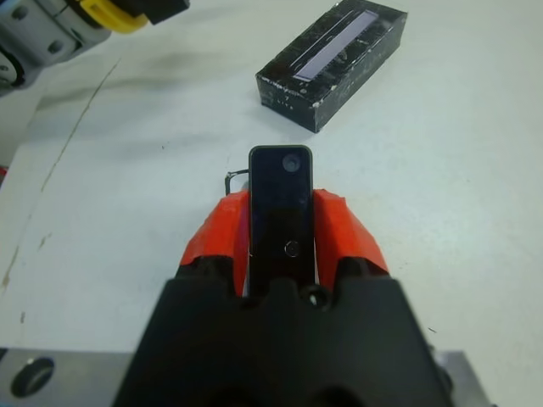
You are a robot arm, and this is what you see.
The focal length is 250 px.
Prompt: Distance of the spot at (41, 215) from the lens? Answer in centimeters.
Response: 17.3

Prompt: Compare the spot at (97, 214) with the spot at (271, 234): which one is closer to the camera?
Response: spot at (271, 234)

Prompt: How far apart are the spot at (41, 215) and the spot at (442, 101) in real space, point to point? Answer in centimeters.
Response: 28.4

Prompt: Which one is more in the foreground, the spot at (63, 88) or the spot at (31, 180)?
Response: spot at (31, 180)

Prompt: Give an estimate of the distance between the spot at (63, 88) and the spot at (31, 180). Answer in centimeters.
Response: 10.3

